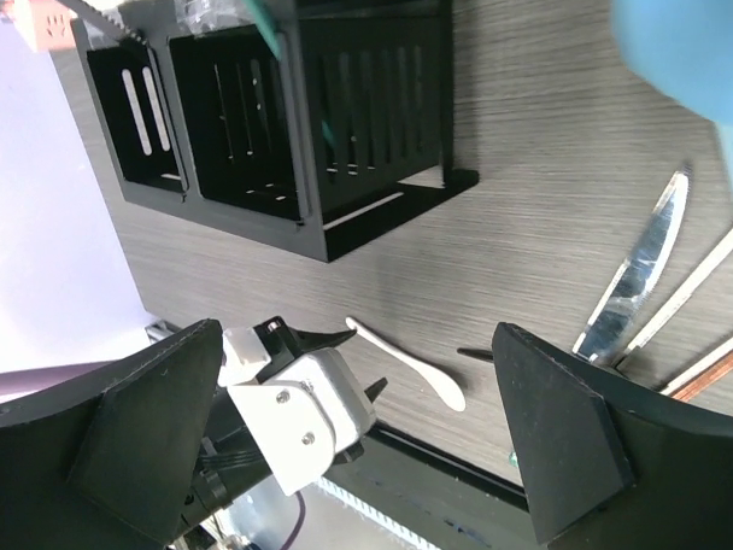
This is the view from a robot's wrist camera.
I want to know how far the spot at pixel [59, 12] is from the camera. Its depth is about 47.9 cm.
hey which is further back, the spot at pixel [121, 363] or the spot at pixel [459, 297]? It's the spot at pixel [459, 297].
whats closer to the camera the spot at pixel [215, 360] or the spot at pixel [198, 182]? The spot at pixel [215, 360], I think.
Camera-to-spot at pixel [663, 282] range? The camera is 23.6 cm from the spot at pixel [663, 282].
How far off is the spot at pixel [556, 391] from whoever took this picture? 10.1 cm or so.
